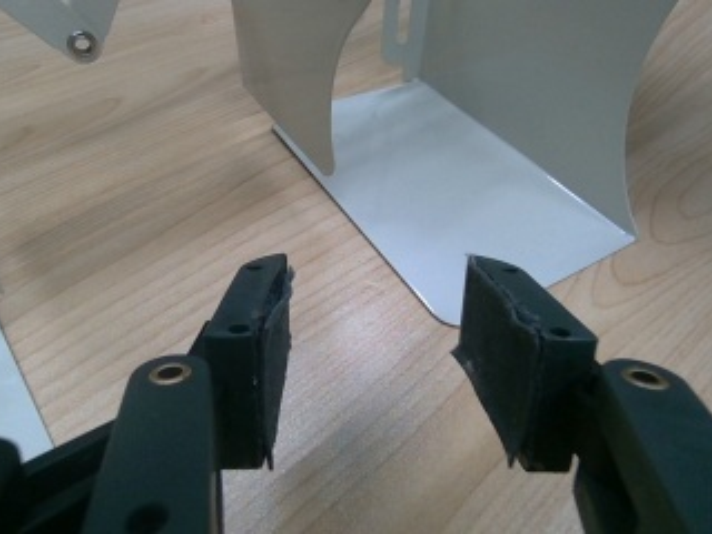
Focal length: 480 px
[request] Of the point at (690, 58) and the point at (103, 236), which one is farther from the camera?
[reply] The point at (690, 58)
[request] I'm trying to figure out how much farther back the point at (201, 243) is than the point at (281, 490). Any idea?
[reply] 5.4cm
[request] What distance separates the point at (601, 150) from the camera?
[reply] 18.4cm
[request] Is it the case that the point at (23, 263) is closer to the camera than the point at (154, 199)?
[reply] Yes
